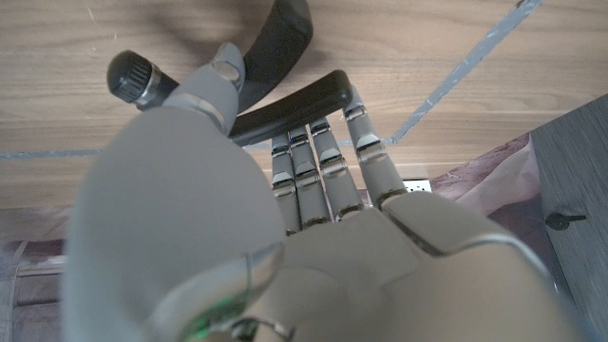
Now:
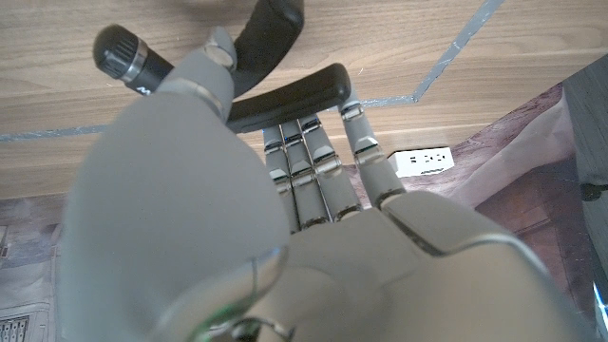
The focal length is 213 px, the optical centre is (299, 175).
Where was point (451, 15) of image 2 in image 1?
[423, 79]
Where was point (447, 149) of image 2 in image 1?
[427, 182]
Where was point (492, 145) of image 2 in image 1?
[468, 180]
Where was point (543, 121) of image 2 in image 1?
[514, 161]
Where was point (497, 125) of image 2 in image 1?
[472, 162]
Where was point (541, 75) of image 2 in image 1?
[507, 128]
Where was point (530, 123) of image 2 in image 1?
[502, 163]
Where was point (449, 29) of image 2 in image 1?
[422, 90]
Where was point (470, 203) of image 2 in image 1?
hidden
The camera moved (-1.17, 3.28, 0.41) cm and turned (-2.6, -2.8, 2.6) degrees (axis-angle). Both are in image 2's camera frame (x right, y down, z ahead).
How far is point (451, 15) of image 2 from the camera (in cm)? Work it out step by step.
Match in image 1: (423, 79)
Lens distortion: small, but non-square pixels can throw off triangulation
Depth by eye ≈ 19.5 cm
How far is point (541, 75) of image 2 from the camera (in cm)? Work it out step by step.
Match in image 1: (507, 128)
Lens distortion: small, but non-square pixels can throw off triangulation
Depth by eye ≈ 29.0 cm
